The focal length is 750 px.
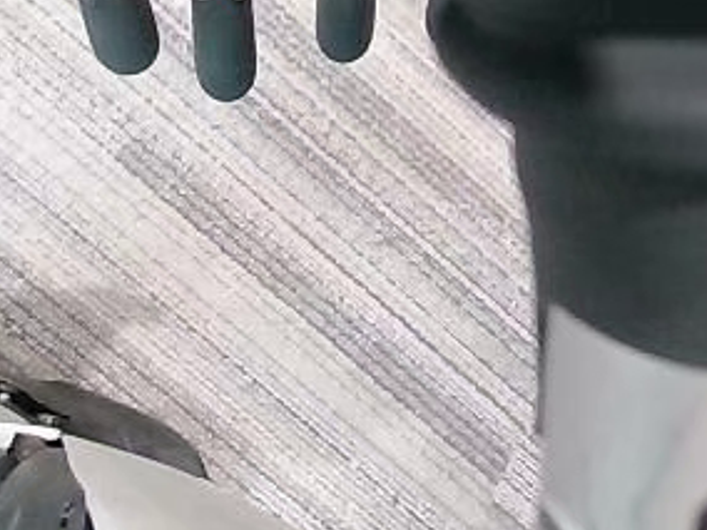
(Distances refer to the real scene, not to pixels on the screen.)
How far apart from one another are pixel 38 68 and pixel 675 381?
45.8cm

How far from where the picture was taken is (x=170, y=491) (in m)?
0.130

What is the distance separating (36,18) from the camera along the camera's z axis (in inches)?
17.27

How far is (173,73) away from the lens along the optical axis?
0.468 meters

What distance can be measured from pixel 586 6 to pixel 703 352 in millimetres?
24

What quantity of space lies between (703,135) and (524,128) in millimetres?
11

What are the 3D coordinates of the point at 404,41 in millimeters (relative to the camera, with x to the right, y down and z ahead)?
(37, -165, 539)

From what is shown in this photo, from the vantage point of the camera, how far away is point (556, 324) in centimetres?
5.8

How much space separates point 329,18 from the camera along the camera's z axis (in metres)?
0.184

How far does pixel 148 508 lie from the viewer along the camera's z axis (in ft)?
0.399

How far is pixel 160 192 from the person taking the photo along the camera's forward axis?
0.458 metres

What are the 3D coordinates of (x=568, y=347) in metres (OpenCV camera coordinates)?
(0.015, 0.006, 0.056)

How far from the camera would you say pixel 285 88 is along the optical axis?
1.628 ft

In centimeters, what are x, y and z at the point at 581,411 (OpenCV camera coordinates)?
(1.7, 1.1, 6.0)

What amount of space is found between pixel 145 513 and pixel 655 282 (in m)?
0.094

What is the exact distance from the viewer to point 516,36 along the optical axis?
1.89 inches
